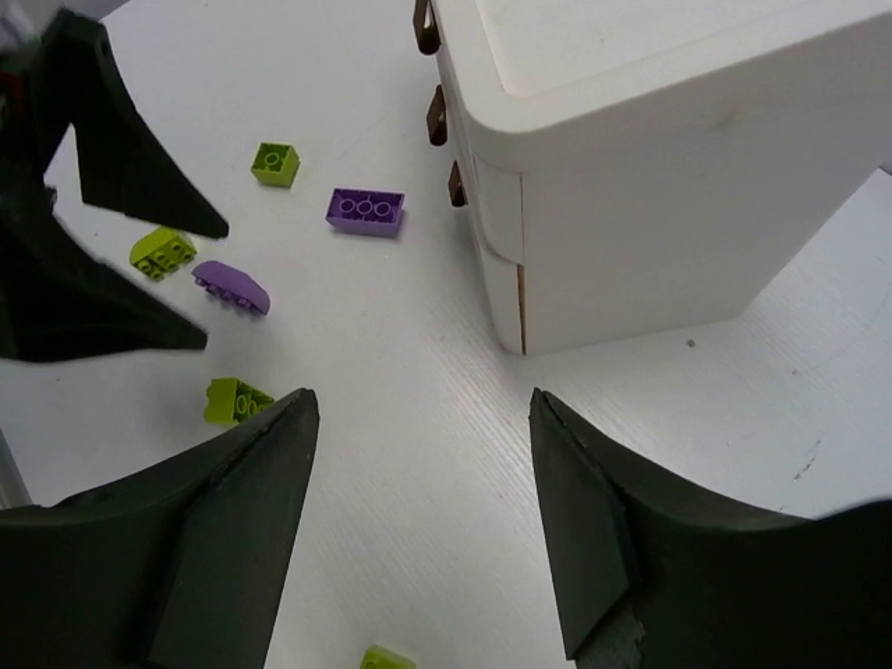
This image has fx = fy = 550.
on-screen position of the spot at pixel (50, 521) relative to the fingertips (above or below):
below
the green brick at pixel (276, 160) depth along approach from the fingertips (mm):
359
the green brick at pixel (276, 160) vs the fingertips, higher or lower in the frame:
higher
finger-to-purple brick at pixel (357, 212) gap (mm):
352
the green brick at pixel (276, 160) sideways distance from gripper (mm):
151 left
